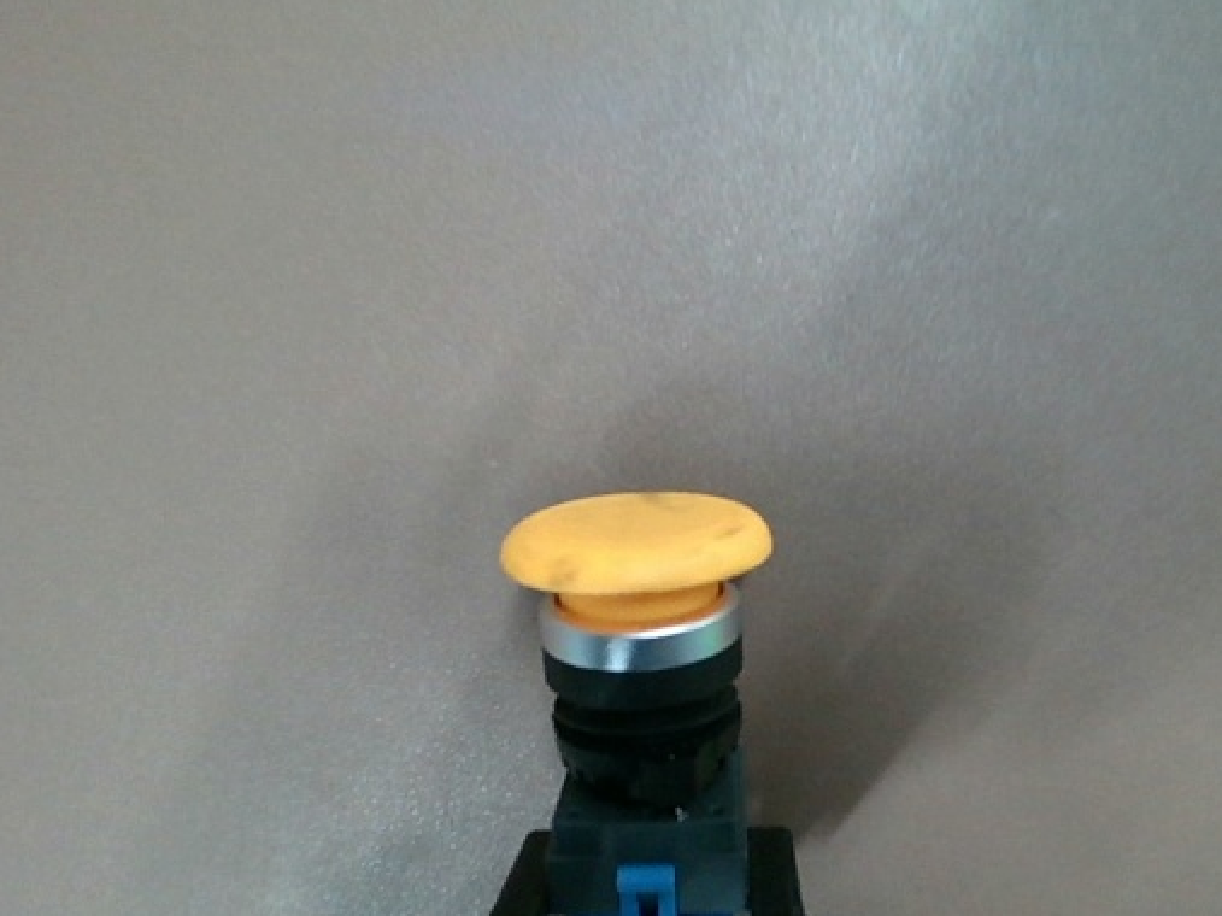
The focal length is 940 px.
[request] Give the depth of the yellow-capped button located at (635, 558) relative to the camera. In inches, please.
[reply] Roughly 4.8 inches.
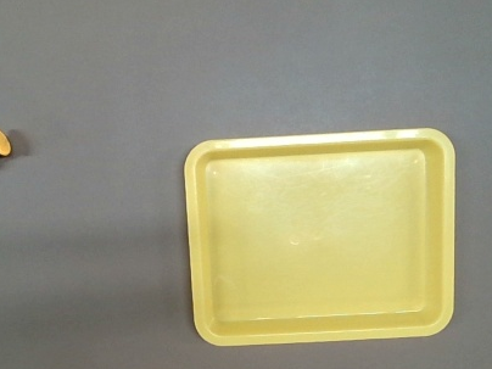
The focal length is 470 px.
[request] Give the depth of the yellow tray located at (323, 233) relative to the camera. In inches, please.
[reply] Roughly 24.3 inches.
